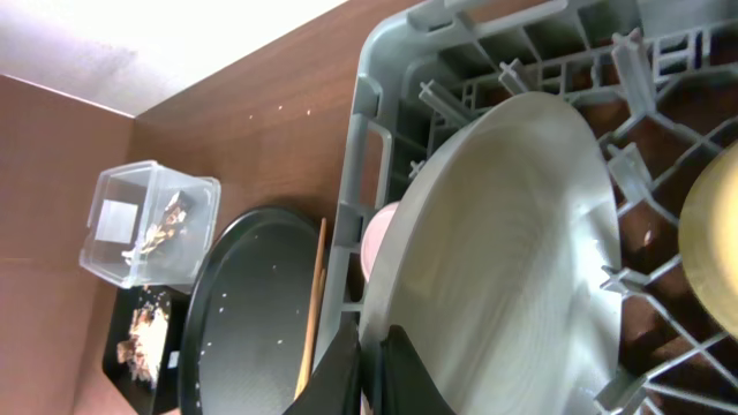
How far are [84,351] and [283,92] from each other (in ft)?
2.966

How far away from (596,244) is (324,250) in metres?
0.252

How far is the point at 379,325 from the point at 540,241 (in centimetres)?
11.7

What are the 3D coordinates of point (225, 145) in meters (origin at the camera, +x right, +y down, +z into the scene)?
(-0.235, -0.102, 0.627)

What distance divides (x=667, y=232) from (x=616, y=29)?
12.6cm

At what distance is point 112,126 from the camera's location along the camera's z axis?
3.318 ft

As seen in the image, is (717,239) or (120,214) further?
(120,214)

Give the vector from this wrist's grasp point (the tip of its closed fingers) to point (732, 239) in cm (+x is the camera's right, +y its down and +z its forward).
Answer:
(12.9, -2.3, 3.6)

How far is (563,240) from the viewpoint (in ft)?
0.608

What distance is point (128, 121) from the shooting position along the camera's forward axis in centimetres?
103.8

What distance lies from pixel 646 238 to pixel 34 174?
1180 millimetres

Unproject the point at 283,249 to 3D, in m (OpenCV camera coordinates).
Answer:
(-0.100, 0.052, 0.456)

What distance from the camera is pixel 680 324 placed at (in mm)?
199

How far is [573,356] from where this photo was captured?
0.200 metres

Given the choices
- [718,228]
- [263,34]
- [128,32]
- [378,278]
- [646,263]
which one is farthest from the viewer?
[128,32]

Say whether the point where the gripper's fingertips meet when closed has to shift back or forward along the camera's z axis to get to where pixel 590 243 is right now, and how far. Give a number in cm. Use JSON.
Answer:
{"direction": "forward", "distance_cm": 10.3}

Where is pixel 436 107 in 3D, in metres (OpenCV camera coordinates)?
(0.050, -0.070, 0.264)

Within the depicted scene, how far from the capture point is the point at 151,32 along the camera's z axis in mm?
606

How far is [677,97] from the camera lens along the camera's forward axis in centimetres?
22.1

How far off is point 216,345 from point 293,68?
1.326ft

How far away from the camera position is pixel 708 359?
0.589 ft

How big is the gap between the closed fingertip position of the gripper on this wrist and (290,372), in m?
0.351

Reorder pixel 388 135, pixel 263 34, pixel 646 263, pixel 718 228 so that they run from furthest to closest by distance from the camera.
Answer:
pixel 263 34, pixel 388 135, pixel 646 263, pixel 718 228

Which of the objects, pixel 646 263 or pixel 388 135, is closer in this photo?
pixel 646 263

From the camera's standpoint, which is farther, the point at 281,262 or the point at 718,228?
the point at 281,262

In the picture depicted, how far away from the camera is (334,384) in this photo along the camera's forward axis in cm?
6.3

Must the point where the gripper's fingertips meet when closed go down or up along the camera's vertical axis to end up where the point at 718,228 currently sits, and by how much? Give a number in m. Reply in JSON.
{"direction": "up", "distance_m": 0.027}
